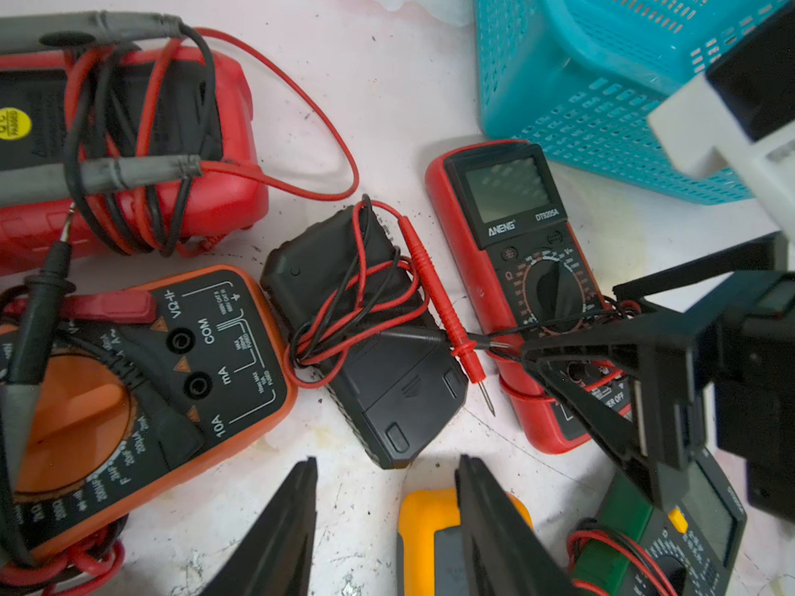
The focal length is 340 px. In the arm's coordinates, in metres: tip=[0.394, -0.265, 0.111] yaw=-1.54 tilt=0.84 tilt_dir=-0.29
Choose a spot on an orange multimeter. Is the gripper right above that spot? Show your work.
Orange multimeter: pixel (208, 352)
Spot straight below the gripper: (331, 444)
Offset right in the image: about -0.061 m
Offset up in the image: about 0.040 m
Image right, in the arm's axes = (cos(yaw), sin(yaw)) = (cos(-1.54), sin(-1.54)) = (0.031, -1.000)
Image up, in the arm's axes = (-sin(yaw), cos(yaw)) = (1.000, 0.031)
Move = offset right * image right + offset up * image up = -0.061 * (0.031, -1.000) + 0.040 * (1.000, 0.031) = (0.038, 0.062) m
Goal = tip + move = (0.394, -0.265) + (0.038, 0.062) = (0.432, -0.203) m
Distance to move = sqrt(0.038^2 + 0.062^2) = 0.073 m
Lined up (within 0.02 m)? 0.073 >= 0.02, so no
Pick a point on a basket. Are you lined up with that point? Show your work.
Basket: pixel (582, 65)
Spot straight below the gripper: (331, 444)
Offset right in the image: about 0.103 m
Offset up in the image: about 0.174 m
Image right, in the arm's axes = (cos(yaw), sin(yaw)) = (cos(-1.54), sin(-1.54)) = (0.031, -1.000)
Image up, in the arm's axes = (-sin(yaw), cos(yaw)) = (1.000, 0.031)
Move = offset right * image right + offset up * image up = 0.103 * (0.031, -1.000) + 0.174 * (1.000, 0.031) = (0.177, -0.098) m
Goal = tip + move = (0.394, -0.265) + (0.177, -0.098) = (0.571, -0.363) m
Distance to move = sqrt(0.177^2 + (-0.098)^2) = 0.202 m
Lined up (within 0.02 m)? 0.202 >= 0.02, so no
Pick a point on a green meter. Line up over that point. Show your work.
Green meter: pixel (691, 537)
Spot straight below the gripper: (331, 444)
Offset right in the image: about 0.224 m
Offset up in the image: about -0.056 m
Image right, in the arm's axes = (cos(yaw), sin(yaw)) = (cos(-1.54), sin(-1.54)) = (0.031, -1.000)
Image up, in the arm's axes = (-sin(yaw), cos(yaw)) = (1.000, 0.031)
Move = offset right * image right + offset up * image up = 0.224 * (0.031, -1.000) + (-0.056) * (1.000, 0.031) = (-0.049, -0.226) m
Goal = tip + move = (0.394, -0.265) + (-0.049, -0.226) = (0.345, -0.491) m
Distance to move = sqrt((-0.049)^2 + (-0.226)^2) = 0.231 m
Lined up already (within 0.02 m)? 0.231 >= 0.02, so no
